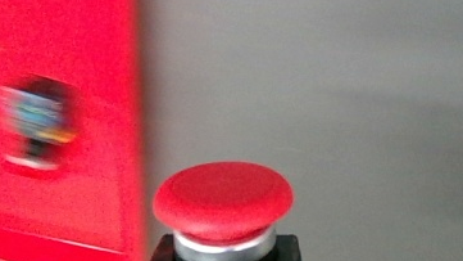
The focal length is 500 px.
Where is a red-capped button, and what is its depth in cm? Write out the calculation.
Pixel: (219, 203)
Edge pixels: (154, 203), (291, 203)
Size in the image = 291 - 154 = 137 px
Physical size ≈ 3.8 cm
Distance from the camera = focal length × physical size / size in the image = 500 × 3.8 / 137 = 13.9 cm
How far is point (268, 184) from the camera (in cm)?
14.3
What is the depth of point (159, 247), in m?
0.151
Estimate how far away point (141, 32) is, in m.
0.356
